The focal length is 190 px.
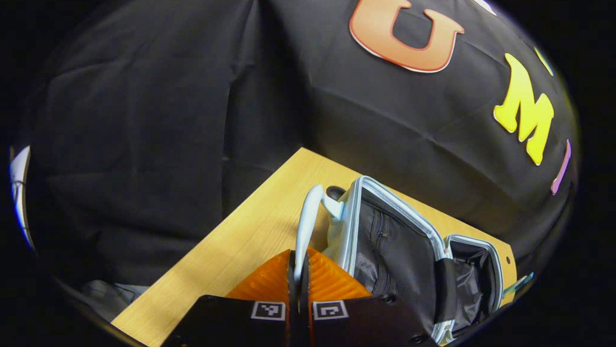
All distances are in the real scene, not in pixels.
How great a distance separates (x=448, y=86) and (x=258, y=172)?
609mm

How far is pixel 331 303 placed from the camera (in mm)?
65

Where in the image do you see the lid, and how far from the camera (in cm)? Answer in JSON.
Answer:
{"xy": [392, 239], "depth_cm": 24.0}

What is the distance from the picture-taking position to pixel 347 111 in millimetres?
420

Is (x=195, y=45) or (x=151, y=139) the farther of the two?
(x=151, y=139)

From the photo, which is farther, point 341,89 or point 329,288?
point 341,89

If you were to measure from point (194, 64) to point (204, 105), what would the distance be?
0.122m

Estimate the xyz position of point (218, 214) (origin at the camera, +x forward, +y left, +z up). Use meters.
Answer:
(0.612, 0.316, -0.169)

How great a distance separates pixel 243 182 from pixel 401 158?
0.480 metres

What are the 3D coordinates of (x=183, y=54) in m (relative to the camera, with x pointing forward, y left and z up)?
(0.268, 0.267, 0.294)

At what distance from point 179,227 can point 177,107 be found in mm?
453

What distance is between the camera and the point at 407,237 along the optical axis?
0.823 ft

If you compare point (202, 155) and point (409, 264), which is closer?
point (409, 264)

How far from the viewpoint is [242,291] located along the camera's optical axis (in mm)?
78

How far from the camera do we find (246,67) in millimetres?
388

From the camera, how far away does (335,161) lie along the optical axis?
499 mm

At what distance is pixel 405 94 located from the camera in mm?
364

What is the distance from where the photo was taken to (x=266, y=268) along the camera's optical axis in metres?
0.105
